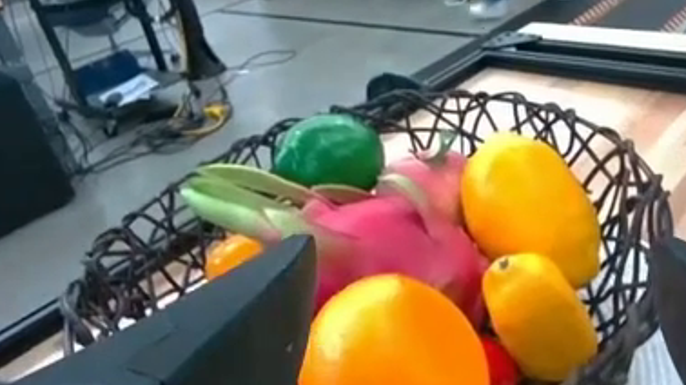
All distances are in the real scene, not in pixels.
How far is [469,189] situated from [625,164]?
0.094m

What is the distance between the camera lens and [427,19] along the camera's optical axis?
397.4 cm

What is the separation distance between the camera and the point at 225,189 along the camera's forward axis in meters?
0.320

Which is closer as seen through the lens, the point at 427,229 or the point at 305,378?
the point at 305,378

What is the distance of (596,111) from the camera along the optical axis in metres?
0.598

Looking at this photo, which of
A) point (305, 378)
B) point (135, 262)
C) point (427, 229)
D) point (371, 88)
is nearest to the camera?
point (305, 378)

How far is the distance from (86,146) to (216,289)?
3720 millimetres

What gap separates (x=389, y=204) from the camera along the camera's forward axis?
33.0cm

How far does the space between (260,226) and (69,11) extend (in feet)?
13.061

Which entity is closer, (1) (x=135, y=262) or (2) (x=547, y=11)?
(1) (x=135, y=262)

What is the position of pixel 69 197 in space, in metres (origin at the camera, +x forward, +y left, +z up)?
(2.965, 1.257, -0.014)

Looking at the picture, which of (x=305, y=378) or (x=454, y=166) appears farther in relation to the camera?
(x=454, y=166)

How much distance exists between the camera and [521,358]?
27.7cm

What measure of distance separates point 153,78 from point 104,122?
394 mm

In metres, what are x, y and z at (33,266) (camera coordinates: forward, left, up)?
(2.528, 1.199, -0.283)

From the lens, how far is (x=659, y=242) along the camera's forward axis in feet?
0.325

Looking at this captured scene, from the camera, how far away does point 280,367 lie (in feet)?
0.301

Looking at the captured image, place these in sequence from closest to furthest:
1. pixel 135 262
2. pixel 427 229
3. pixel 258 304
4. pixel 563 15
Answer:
pixel 258 304 < pixel 427 229 < pixel 135 262 < pixel 563 15

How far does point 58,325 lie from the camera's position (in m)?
0.484

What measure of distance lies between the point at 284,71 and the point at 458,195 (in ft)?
11.026

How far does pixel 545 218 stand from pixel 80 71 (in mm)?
3984

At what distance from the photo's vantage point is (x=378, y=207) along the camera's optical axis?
1.063ft

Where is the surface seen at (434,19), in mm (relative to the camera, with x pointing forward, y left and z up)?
(3937, -633, 1192)
